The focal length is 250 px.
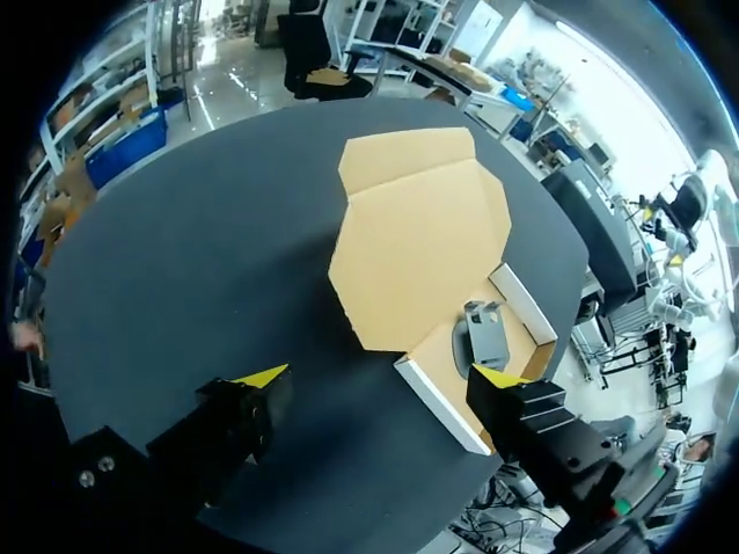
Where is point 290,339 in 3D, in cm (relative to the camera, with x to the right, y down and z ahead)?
(-7.8, 6.0, 22.6)

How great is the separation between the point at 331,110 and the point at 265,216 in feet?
1.064

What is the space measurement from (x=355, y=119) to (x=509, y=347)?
1.639 feet

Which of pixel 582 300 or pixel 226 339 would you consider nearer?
pixel 226 339

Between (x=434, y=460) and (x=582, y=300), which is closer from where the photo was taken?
(x=434, y=460)

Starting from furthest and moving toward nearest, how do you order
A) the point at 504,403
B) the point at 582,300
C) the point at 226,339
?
the point at 582,300 > the point at 226,339 > the point at 504,403

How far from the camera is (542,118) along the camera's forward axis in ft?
8.243

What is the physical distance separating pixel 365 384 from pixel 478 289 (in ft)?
0.651

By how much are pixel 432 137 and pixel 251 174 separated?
25.4cm

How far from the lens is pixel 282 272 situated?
253 mm

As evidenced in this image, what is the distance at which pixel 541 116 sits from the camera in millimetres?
2446

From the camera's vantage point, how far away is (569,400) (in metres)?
1.111

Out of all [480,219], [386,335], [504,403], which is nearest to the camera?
[504,403]

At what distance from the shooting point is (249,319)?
0.222 m

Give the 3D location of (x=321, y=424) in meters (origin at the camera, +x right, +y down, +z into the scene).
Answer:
(-0.047, 0.138, 0.196)

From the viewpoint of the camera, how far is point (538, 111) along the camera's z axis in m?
2.456

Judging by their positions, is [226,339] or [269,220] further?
[269,220]

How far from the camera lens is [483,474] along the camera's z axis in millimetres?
198

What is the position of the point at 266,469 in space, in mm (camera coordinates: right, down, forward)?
(-99, 179, 160)

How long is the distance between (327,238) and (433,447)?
26.9cm

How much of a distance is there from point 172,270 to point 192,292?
0.046 m

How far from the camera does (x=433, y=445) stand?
0.207 metres

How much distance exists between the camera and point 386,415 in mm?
214
